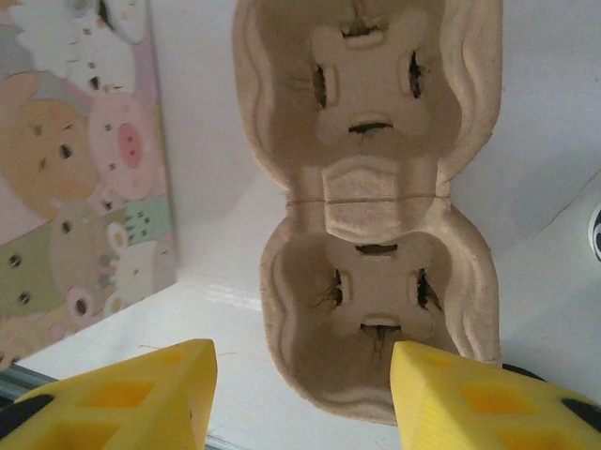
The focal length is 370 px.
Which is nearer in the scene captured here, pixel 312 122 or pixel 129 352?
pixel 312 122

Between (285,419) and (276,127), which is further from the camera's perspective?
(285,419)

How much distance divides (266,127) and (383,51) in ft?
0.233

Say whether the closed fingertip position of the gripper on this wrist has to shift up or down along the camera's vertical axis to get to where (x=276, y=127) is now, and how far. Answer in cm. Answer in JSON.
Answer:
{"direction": "up", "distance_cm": 7.8}

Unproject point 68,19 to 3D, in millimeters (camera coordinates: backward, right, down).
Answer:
(-198, -125, -112)

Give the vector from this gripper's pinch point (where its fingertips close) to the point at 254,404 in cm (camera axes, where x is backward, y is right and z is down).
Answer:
(-20.1, -3.6, 11.1)

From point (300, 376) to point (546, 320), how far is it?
154mm

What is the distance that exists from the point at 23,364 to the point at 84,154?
290 mm

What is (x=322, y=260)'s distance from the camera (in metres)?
0.204

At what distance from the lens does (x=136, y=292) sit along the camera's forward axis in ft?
0.824

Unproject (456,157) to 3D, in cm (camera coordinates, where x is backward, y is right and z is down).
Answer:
(-14.2, 6.1, -2.6)

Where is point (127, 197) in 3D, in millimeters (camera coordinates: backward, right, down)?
(-241, -112, -18)

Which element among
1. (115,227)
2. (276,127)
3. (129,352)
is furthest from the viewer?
(129,352)

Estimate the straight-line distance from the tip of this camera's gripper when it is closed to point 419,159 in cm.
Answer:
10.0

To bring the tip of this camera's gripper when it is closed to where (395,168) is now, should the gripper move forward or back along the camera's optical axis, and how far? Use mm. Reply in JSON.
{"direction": "forward", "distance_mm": 58}

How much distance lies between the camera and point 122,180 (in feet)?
0.777

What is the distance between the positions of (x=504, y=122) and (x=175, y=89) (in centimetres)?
21.8

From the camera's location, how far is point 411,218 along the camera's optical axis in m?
0.159

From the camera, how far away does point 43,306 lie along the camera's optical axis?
0.187 m

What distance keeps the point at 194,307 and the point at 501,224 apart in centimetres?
22.8

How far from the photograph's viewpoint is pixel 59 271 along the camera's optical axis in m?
0.195

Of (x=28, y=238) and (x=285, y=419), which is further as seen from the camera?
(x=285, y=419)

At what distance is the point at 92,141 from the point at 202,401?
18.7 cm

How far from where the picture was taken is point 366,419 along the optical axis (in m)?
0.176

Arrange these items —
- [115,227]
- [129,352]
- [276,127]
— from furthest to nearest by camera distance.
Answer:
[129,352]
[115,227]
[276,127]

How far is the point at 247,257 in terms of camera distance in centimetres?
27.2

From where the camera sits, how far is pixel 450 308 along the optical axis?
0.532 ft
